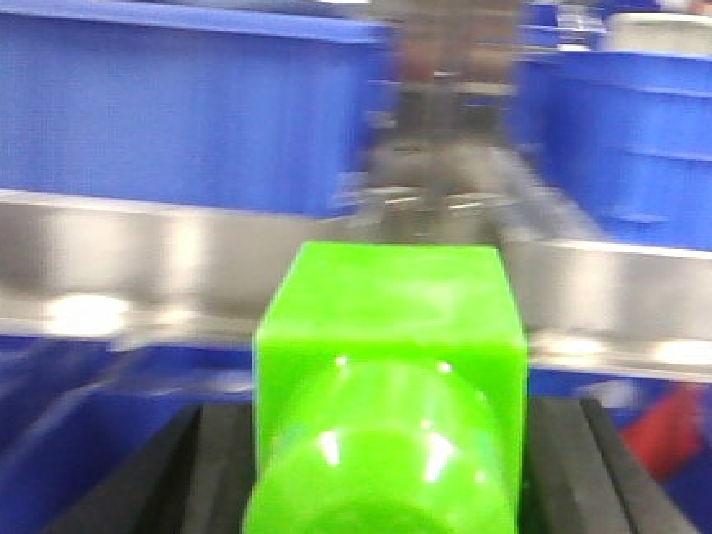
Between the bright green block seen at <387, 357> and the steel rail seen at <118, 261>, the one lying at greater depth is the steel rail.
The steel rail seen at <118, 261> lies at a distance from the bright green block seen at <387, 357> of about 55.5 cm.
The distance from the camera to the spot at pixel <630, 159> is 65.0 cm.
Relative to the camera, the spot at pixel <424, 448> sits at a depth of 8.3 cm.
For the spot at pixel <2, 520> versus the spot at pixel <297, 503>, closer to the camera is the spot at pixel <297, 503>.
From where the picture was taken, the spot at pixel <99, 279> is about 62.1 cm away.
Of the spot at pixel <516, 416> and the spot at pixel <658, 164>, the one with the larger depth is the spot at pixel <658, 164>.
The segment joining the spot at pixel <99, 279> and the spot at pixel <630, 159> has a length of 42.9 cm.
